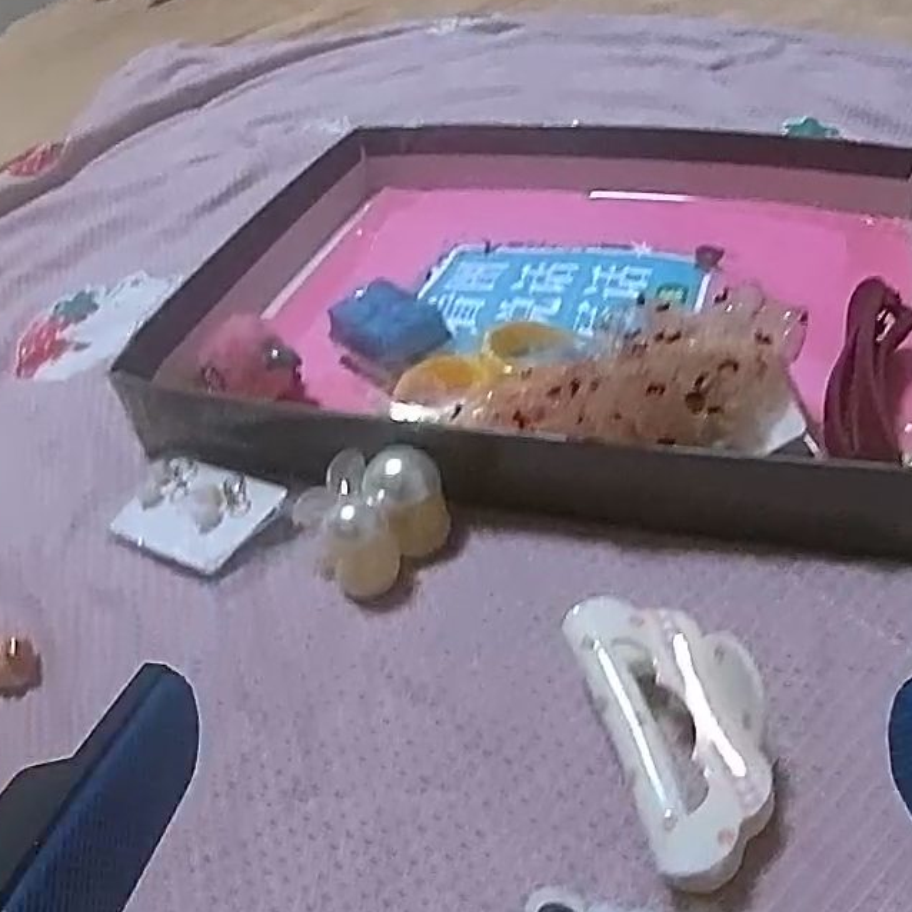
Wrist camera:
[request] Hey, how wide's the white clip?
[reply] 37 mm
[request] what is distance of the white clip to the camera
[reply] 210 mm
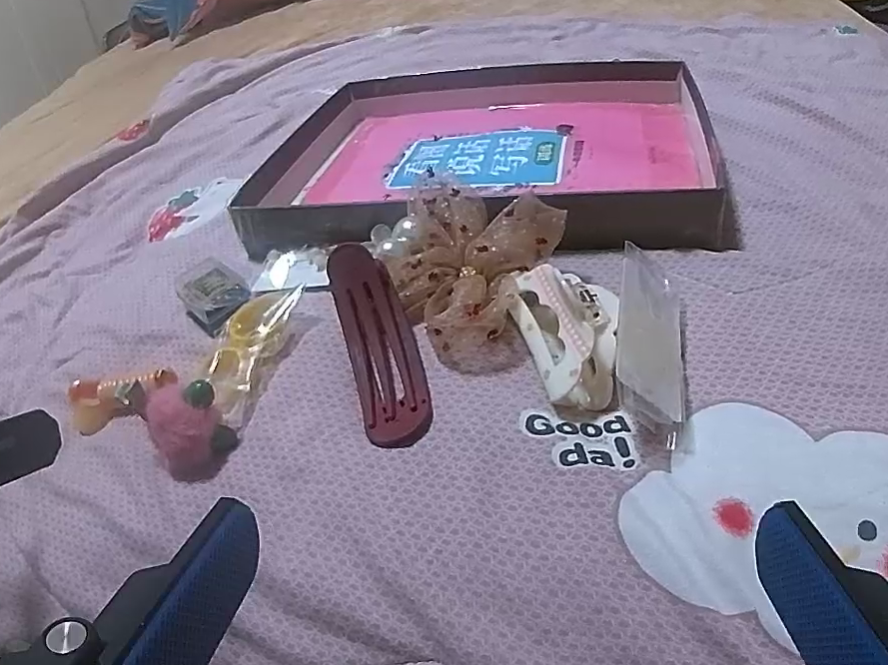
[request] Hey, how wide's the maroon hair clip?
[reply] 33 mm
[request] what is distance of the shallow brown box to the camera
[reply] 323 mm
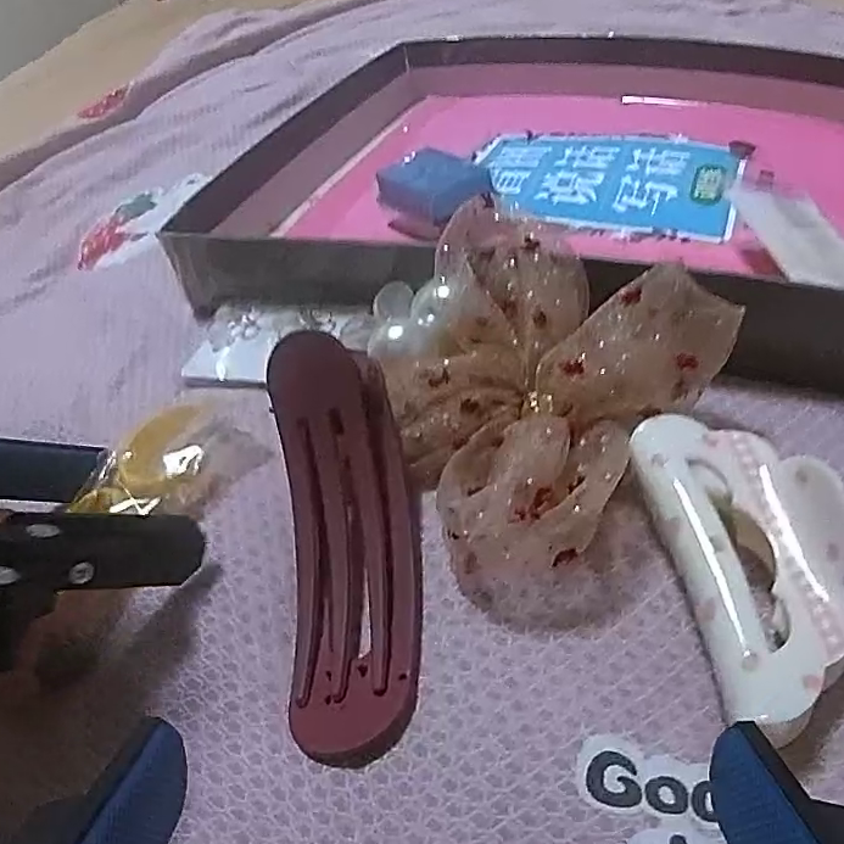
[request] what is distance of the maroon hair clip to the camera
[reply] 185 mm
